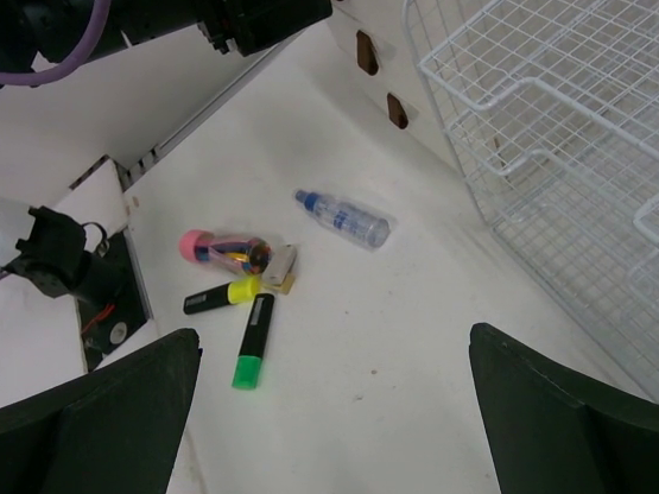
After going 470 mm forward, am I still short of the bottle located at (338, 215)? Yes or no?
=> No.
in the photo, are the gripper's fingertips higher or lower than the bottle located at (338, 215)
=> Lower.
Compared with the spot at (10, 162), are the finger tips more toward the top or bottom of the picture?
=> Bottom.
